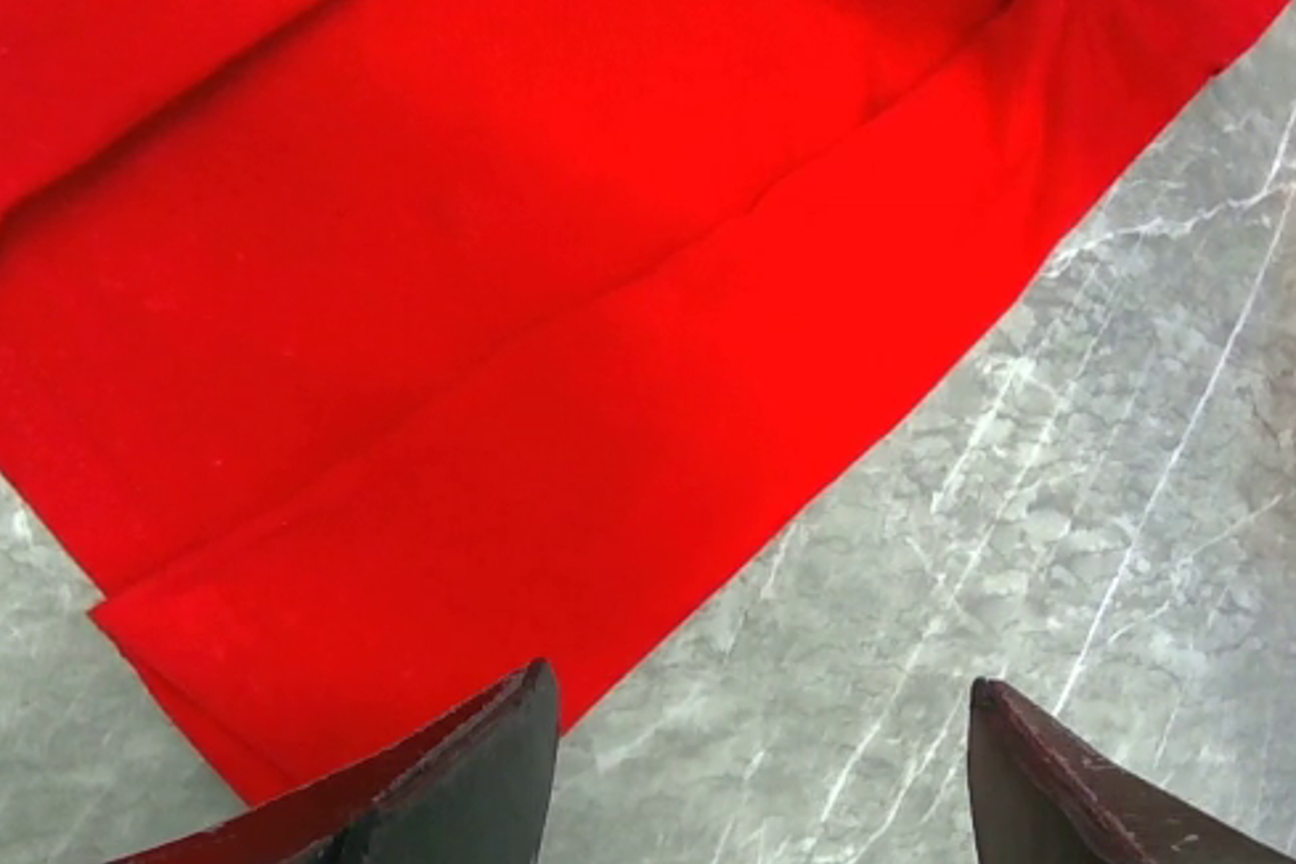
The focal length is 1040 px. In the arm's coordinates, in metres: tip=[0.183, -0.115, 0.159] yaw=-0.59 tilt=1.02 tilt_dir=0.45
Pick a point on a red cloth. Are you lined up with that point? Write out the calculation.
Red cloth: pixel (467, 276)
Spot straight below the gripper: (421, 615)
Gap right in the picture ≈ 0.013 m
Gap up in the picture ≈ 0.087 m
Picture right, in the arm's axes = (cos(yaw), sin(yaw)) = (cos(-0.59), sin(-0.59)) = (0.831, -0.556)
Picture up, in the arm's axes = (-sin(yaw), cos(yaw)) = (0.556, 0.831)
Move = gap right * picture right + gap up * picture up = 0.013 * (0.831, -0.556) + 0.087 * (0.556, 0.831) = (0.059, 0.065) m
Goal = tip + move = (0.183, -0.115) + (0.059, 0.065) = (0.242, -0.050) m
Length of the move = sqrt(0.059^2 + 0.065^2) = 0.088 m
Lined up (within 0.02 m)? 0.088 >= 0.02, so no
